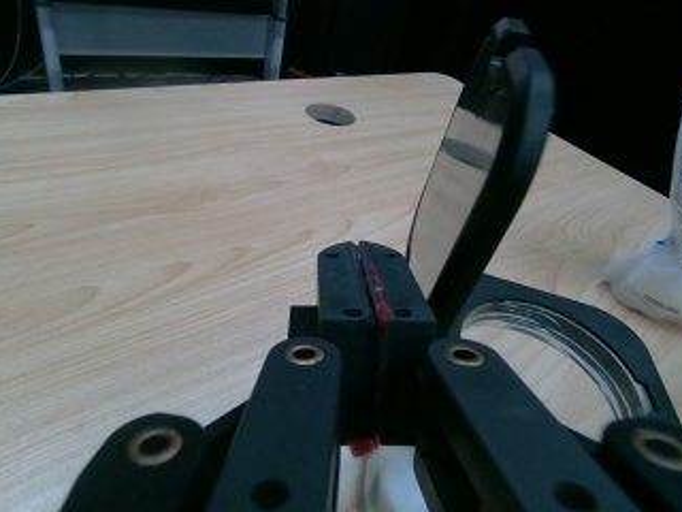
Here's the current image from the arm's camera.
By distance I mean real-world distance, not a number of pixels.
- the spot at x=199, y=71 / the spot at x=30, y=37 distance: 0.506 m.
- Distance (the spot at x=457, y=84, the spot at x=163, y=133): 0.403 m.
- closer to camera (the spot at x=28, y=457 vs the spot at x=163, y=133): The spot at x=28, y=457.
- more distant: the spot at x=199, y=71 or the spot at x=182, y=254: The spot at x=199, y=71.
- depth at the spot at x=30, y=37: 1.328 m.
